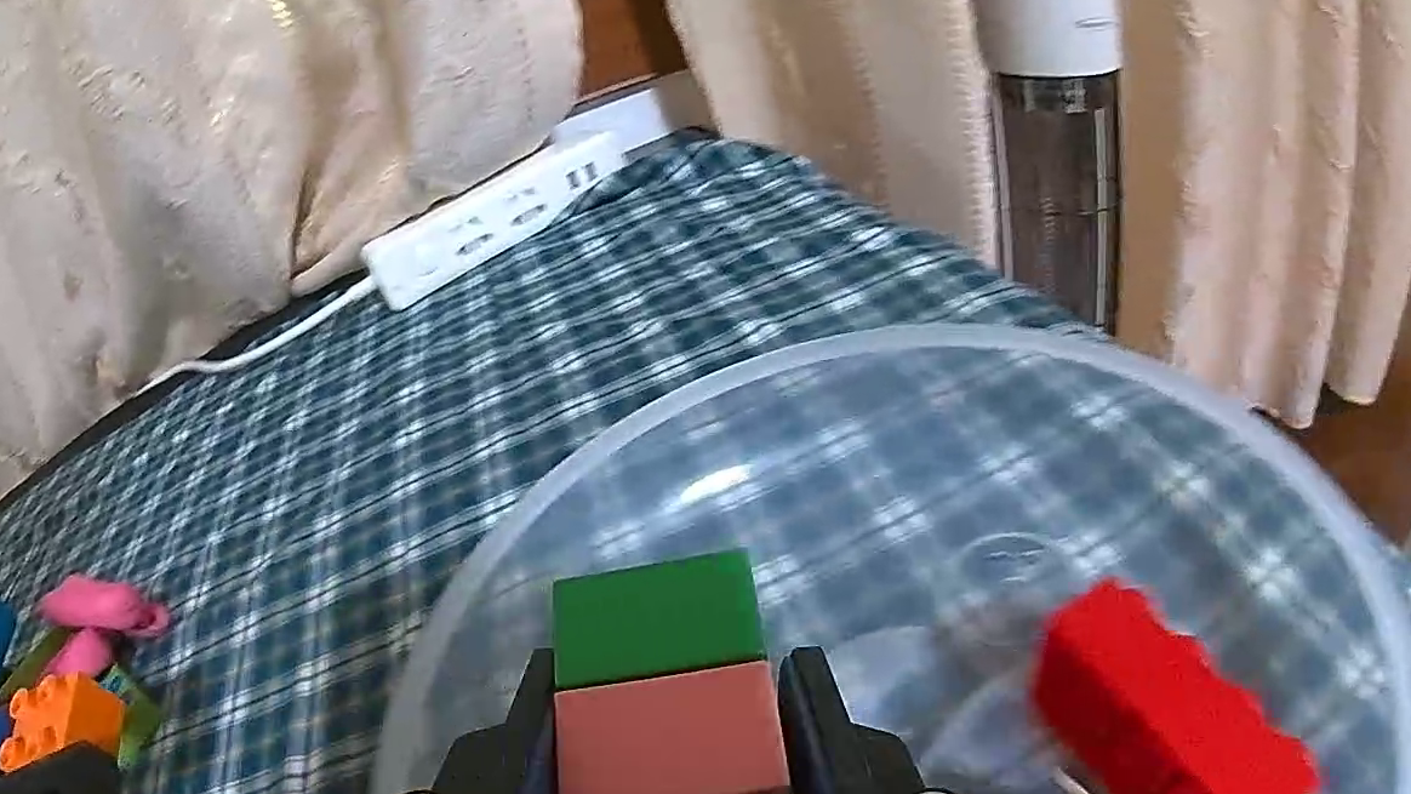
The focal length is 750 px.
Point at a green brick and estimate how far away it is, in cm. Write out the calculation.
Location: (683, 615)
Edges: (553, 637), (756, 603)
Size in the image = √((756 − 553)² + (637 − 603)²) = 206 px
Physical size ≈ 3.1 cm
Depth = focal length × physical size ÷ size in the image = 750 × 3.1 ÷ 206 = 11.3 cm
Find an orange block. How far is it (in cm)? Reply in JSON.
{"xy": [63, 708], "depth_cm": 12.8}
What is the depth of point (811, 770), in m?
0.090
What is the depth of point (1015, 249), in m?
0.551
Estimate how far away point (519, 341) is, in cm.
35.3
